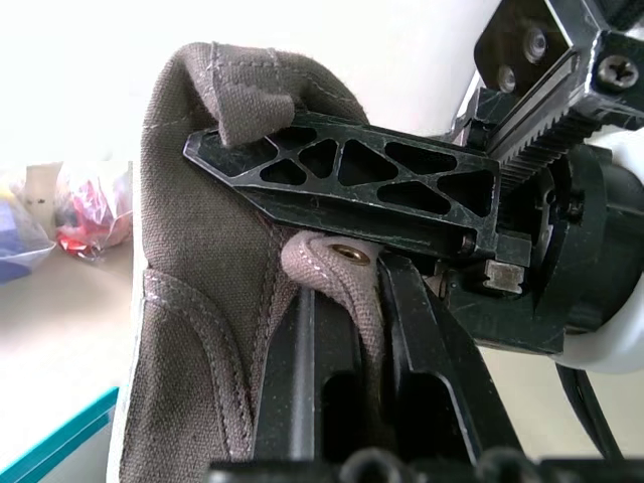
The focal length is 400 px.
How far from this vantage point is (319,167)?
10.0 centimetres

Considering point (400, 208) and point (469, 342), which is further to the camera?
point (400, 208)

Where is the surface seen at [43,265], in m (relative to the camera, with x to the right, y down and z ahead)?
(-0.255, 0.020, 0.363)

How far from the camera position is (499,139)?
0.324ft

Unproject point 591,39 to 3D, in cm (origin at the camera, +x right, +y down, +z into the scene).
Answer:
(5.1, -3.8, 7.4)

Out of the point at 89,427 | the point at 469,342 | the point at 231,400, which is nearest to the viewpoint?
the point at 469,342

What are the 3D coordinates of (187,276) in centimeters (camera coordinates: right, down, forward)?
(-3.0, 0.7, 8.9)

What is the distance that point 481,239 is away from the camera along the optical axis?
0.294ft

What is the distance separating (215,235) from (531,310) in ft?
0.254

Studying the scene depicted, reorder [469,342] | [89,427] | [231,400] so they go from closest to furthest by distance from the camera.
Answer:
[469,342], [231,400], [89,427]

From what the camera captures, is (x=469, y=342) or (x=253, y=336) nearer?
(x=469, y=342)

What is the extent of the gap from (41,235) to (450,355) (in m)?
0.378

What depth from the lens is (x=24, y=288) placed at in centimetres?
33.4

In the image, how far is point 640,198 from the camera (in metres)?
0.099

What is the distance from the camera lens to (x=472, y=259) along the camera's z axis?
9.2 centimetres

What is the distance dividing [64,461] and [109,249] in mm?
255

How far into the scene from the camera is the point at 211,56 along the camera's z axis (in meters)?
0.087

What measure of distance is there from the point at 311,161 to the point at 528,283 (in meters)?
0.061

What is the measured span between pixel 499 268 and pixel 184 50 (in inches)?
3.45

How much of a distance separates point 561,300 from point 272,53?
0.089m

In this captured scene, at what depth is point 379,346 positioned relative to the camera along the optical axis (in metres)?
0.066

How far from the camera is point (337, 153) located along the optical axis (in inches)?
3.79
